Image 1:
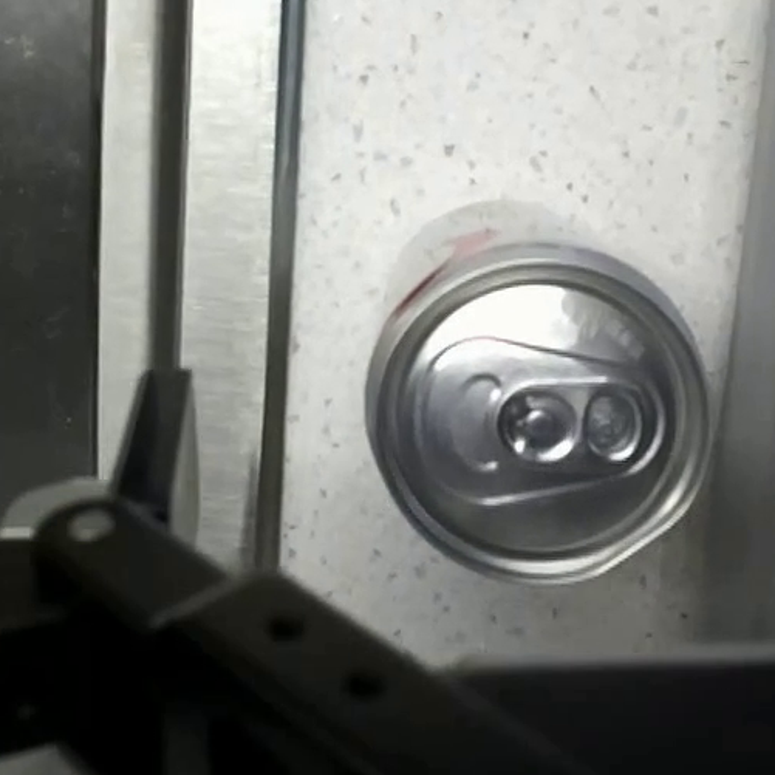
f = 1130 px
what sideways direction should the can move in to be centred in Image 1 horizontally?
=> Left.
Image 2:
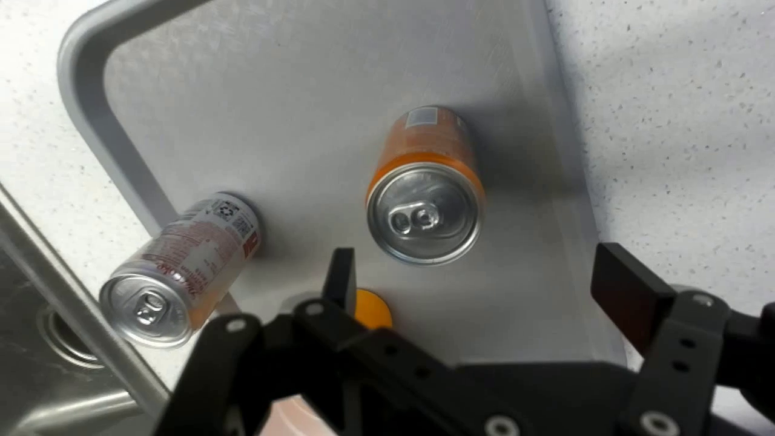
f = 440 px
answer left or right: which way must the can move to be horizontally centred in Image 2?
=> Right.
